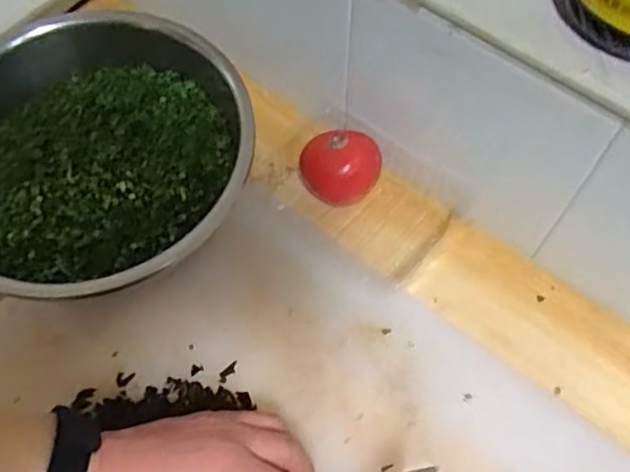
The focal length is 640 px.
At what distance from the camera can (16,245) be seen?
479 mm

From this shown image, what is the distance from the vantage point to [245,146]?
1.564 ft

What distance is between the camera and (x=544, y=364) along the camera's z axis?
50.0 centimetres

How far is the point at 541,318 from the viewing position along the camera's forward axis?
51.6 cm

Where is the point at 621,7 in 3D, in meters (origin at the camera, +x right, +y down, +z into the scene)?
(0.164, -0.122, 0.344)

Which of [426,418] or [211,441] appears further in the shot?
[426,418]

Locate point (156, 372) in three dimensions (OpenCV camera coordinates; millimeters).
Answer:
(-121, 104, 491)

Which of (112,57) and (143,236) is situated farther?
(112,57)

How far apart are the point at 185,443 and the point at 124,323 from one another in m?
0.165

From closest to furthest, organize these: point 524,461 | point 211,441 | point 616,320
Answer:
point 211,441 → point 524,461 → point 616,320

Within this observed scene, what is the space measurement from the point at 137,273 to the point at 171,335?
90 millimetres

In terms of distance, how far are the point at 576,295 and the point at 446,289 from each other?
0.106 metres

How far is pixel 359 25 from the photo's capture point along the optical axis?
0.472m

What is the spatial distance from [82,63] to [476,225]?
365 mm

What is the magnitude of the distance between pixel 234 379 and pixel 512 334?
220 mm

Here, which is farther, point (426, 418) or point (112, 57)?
point (112, 57)

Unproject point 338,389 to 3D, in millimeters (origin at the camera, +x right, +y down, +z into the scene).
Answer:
(18, 115, 484)

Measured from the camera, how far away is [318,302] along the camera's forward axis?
51.5cm

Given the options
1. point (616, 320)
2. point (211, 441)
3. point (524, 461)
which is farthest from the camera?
point (616, 320)

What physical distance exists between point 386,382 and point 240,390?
110 mm

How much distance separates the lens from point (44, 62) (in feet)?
1.779

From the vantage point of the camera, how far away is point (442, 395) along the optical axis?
0.480m

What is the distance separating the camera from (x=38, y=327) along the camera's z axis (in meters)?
0.519
